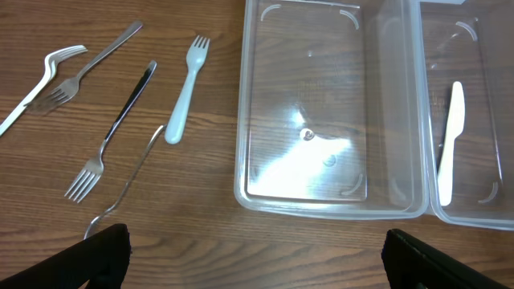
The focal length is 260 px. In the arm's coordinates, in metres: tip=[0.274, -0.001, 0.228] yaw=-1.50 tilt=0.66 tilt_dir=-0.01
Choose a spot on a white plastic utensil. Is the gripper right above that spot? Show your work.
White plastic utensil: pixel (458, 107)
Going straight down, the gripper lands at: (244, 210)
Gap right in the image: about 0.301 m
Gap up in the image: about 0.144 m
Image right, in the arm's axes = (cos(yaw), sin(yaw)) = (cos(-1.50), sin(-1.50)) = (0.071, -0.997)
Image up, in the arm's axes = (-sin(yaw), cos(yaw)) = (0.997, 0.071)
Move = gap right * image right + gap up * image up = 0.301 * (0.071, -0.997) + 0.144 * (0.997, 0.071) = (0.165, -0.290) m
New position = tip + move = (0.274, -0.001) + (0.165, -0.290) = (0.439, -0.291) m
Distance to move = sqrt(0.165^2 + (-0.290)^2) = 0.334 m
Lined up (within 0.02 m)? 0.334 >= 0.02, so no
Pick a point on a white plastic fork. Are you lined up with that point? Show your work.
White plastic fork: pixel (197, 53)
Going straight down, the gripper lands at: (244, 210)
Gap right in the image: about -0.069 m
Gap up in the image: about 0.211 m
Image right, in the arm's axes = (cos(yaw), sin(yaw)) = (cos(-1.50), sin(-1.50)) = (0.071, -0.997)
Image up, in the arm's axes = (-sin(yaw), cos(yaw)) = (0.997, 0.071)
Move = gap right * image right + gap up * image up = -0.069 * (0.071, -0.997) + 0.211 * (0.997, 0.071) = (0.205, 0.084) m
New position = tip + move = (0.274, -0.001) + (0.205, 0.084) = (0.479, 0.083) m
Distance to move = sqrt(0.205^2 + 0.084^2) = 0.222 m
Lined up (within 0.02 m)? 0.222 >= 0.02, so no
